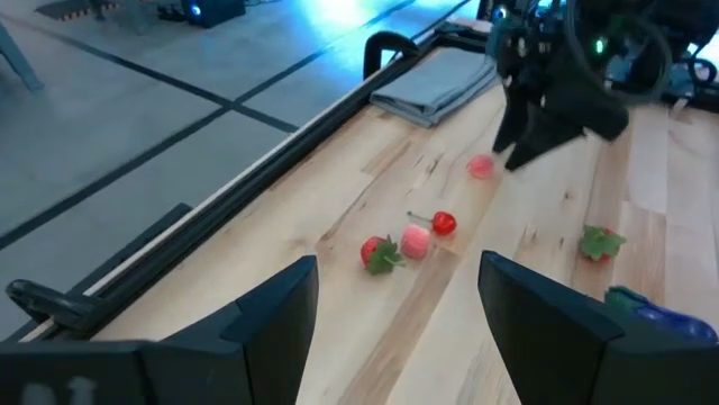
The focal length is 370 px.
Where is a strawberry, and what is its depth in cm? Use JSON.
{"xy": [378, 252], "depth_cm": 32.6}
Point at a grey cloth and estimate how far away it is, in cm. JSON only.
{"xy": [453, 78], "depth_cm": 59.5}
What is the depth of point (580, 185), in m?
0.438
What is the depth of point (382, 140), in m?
0.494
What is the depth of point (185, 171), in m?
1.726
